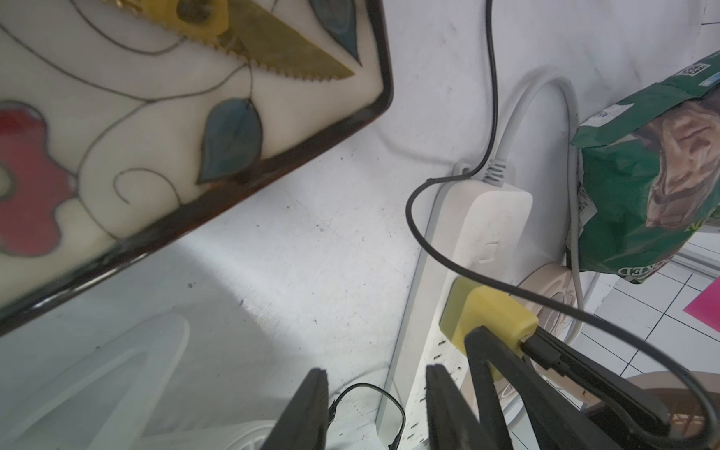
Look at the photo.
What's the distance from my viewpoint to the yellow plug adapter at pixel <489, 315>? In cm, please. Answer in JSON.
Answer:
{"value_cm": 16.7}
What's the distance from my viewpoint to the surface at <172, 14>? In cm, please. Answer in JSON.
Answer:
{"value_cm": 7.1}
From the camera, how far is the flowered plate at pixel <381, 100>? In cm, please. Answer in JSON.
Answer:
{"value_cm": 11.4}
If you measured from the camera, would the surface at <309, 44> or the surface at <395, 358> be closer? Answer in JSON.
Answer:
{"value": "surface at <309, 44>"}
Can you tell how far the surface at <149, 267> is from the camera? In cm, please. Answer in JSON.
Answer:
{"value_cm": 10.6}
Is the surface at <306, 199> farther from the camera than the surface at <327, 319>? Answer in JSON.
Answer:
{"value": false}
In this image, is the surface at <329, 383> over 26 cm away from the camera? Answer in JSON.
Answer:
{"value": false}
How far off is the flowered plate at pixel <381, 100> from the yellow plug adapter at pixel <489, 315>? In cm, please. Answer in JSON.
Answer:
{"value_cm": 13.1}
